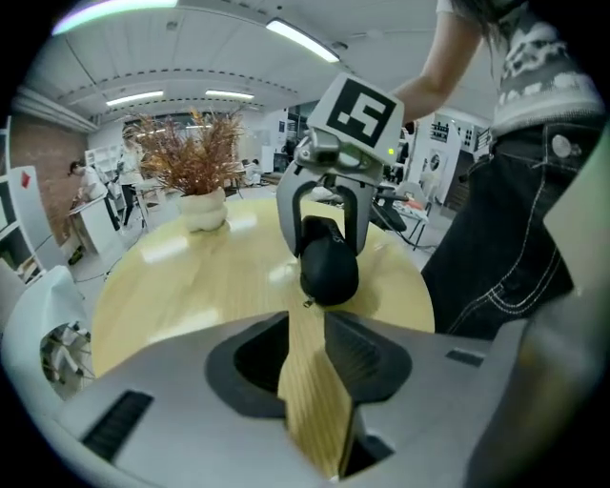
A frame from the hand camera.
**Question:** Camera distance of point (231, 142)? Reply in plain English.
**Answer:** About 8.5 inches.

**Question:** Please report the distance between the lens and point (397, 290). Reply in plain English.
**Answer:** 7.1 inches.

**Question:** Please identify which of point (367, 252) and point (196, 254) is nearest the camera. Reply in plain English.
**Answer:** Point (196, 254), I think.

**Question:** Can you tell if point (409, 201) is closer to the camera than point (319, 144)?
**Answer:** No.

